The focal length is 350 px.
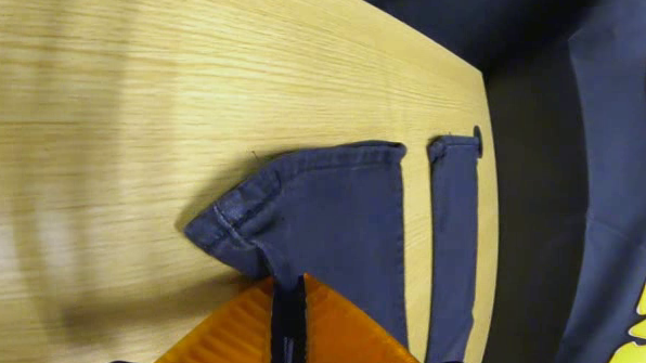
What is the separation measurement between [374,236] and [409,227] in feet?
0.208

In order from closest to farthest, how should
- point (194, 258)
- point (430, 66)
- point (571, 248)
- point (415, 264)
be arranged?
point (194, 258) < point (415, 264) < point (430, 66) < point (571, 248)

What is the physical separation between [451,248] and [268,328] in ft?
0.926

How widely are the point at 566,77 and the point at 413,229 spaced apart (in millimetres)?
436

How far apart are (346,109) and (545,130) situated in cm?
46.1

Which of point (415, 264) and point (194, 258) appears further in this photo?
point (415, 264)

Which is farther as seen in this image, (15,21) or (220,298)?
(220,298)

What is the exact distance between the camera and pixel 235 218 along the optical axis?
5.89 inches

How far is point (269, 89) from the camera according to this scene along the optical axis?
0.566 ft

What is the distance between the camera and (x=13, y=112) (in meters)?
0.082

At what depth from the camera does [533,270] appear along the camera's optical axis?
0.550m

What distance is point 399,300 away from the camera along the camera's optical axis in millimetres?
254

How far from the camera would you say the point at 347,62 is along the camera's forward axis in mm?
226

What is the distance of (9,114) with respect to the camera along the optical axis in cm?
8.0

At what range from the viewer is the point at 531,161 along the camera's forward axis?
1.738 ft

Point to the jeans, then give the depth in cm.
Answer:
(353, 223), 21.3 cm

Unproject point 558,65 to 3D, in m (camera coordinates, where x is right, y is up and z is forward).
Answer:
(0.403, 0.203, 0.455)

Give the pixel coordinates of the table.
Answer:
(61, 105)

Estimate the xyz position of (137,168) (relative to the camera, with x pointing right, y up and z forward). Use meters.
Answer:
(-0.072, 0.004, 0.121)
